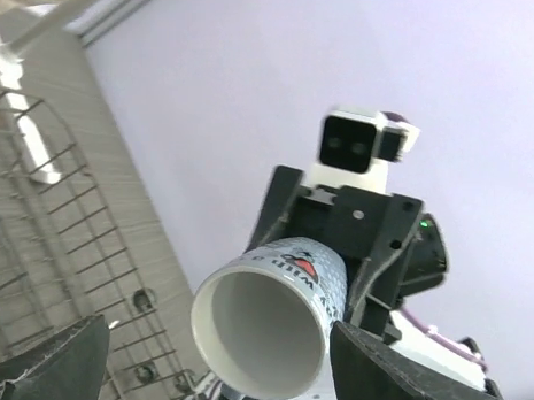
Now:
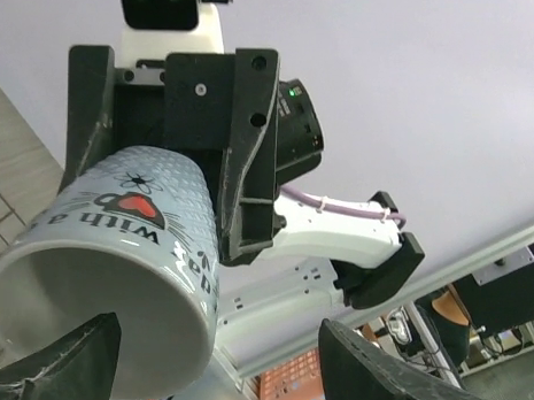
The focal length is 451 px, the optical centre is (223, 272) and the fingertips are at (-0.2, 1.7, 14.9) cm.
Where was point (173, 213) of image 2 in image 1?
[324, 278]
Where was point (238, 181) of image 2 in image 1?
[369, 279]
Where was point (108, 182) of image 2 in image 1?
[287, 249]
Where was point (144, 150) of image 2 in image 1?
[310, 240]
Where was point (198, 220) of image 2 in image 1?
[337, 289]
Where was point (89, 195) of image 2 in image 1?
[277, 252]
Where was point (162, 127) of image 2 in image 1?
[321, 233]
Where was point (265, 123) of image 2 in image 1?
[400, 248]
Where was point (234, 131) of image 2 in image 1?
[375, 248]
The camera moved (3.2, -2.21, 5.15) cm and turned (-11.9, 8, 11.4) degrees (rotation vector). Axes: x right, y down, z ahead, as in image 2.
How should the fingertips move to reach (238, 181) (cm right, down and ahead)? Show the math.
Match in image 1: (369, 279)
Lens distortion: small
With the camera's turn undone = (369, 279) rotated by (11.9, -8, -11.4) degrees = (294, 163)
Shift in x = 294 - 238 = 56 px
Pixels from centre = 294 - 223 = 71 px
Depth = (focal length * move right - pixels from centre * move ahead) / shift = (451 * 3.2 - 71 * 5.15) / 56 = (1443.2 - 365.65) / 56 = 1077.55 / 56 = 19.2 cm
Right of the camera = (x - centre x) * depth / focal length = (238 - 223) * 19.2 / 451 = 0.6 cm
Down from the camera = (y - centre y) * depth / focal length = (181 - 272) * 19.2 / 451 = -3.9 cm
From the fingertips = (right, down, depth) - fingertips = (0.6, -3.9, 19.2) - (-0.2, 1.7, 14.9) = (0.8, -5.6, 4.3) cm
Is that point where the fingertips would close? no
